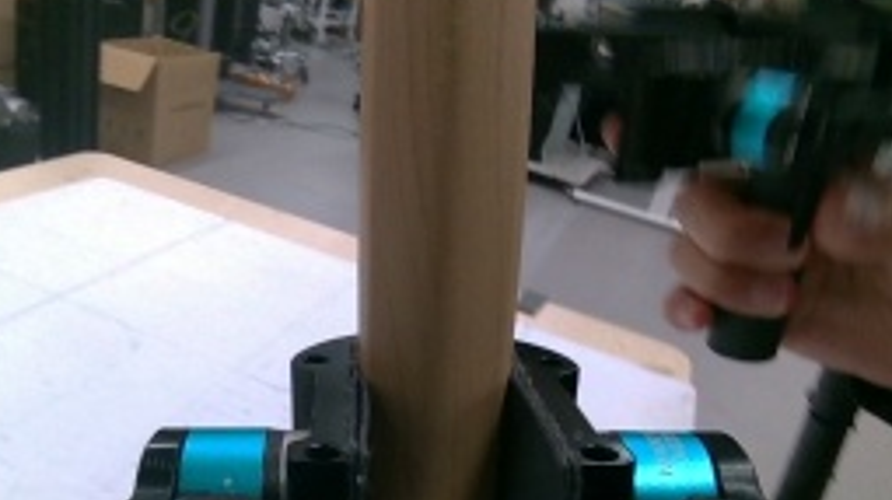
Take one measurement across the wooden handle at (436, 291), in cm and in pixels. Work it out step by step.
True size ≈ 1.9 cm
Edges: (361, 288), (515, 295)
Apparent size = sqrt((515 - 361)^2 + (295 - 288)^2) = 154 px
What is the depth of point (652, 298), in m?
2.443
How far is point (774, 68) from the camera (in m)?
0.175
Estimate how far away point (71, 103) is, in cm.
134.9
